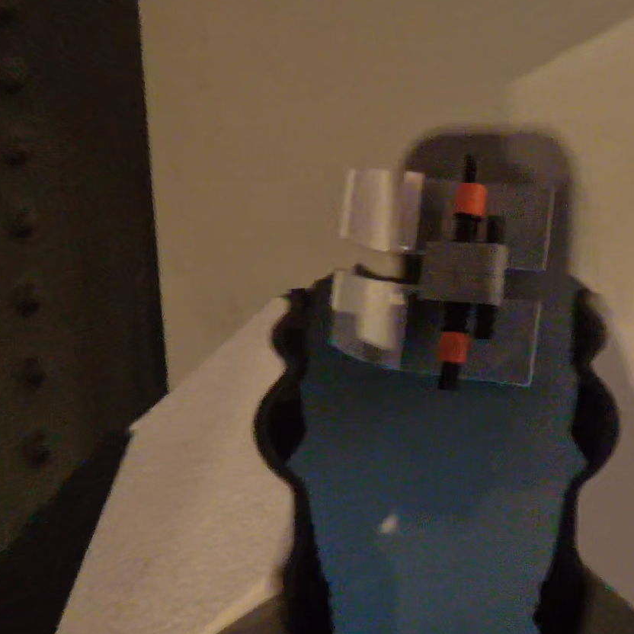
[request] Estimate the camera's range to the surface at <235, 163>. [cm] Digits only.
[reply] 20.3
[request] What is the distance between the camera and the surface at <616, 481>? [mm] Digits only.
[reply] 75
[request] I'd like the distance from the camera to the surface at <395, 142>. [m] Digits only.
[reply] 0.184
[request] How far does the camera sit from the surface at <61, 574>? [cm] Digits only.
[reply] 7.5
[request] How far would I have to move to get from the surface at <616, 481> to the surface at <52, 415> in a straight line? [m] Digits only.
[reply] 0.164
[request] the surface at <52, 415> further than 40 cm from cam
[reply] no
